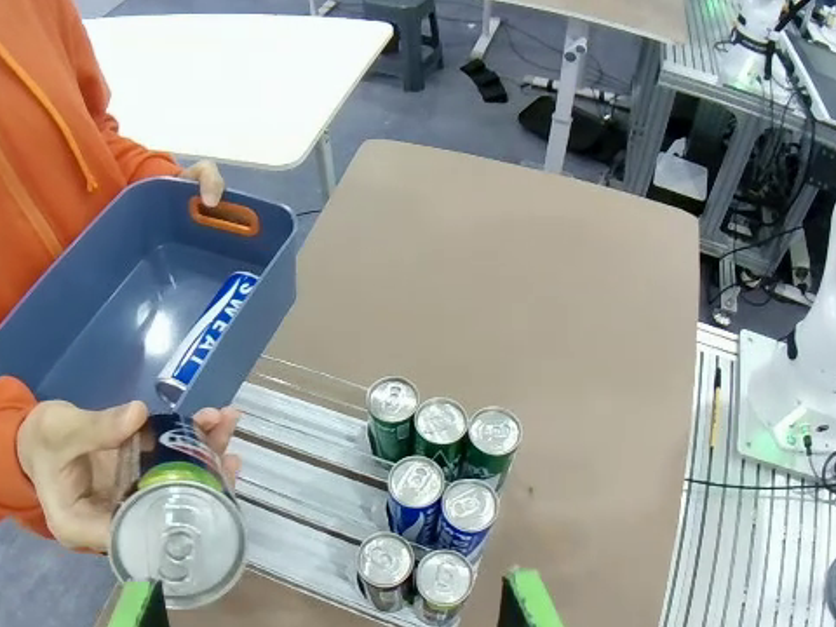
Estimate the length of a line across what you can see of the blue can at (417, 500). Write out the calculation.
Actual span ≈ 4.6 cm
Endpoints: (389, 499), (440, 502)
Apparent span = √((440 − 389)² + (502 − 499)²) = 51 px
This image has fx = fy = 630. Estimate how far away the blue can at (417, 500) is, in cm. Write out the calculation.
Depth = focal length × actual span ÷ apparent span = 630 × 4.6 ÷ 51 = 56.8 cm
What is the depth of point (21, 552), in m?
1.639
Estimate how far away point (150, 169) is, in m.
0.650
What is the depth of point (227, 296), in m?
0.545
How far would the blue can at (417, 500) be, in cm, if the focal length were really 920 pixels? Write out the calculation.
Depth = focal length × actual span ÷ apparent span = 920 × 4.6 ÷ 51 = 83.0 cm
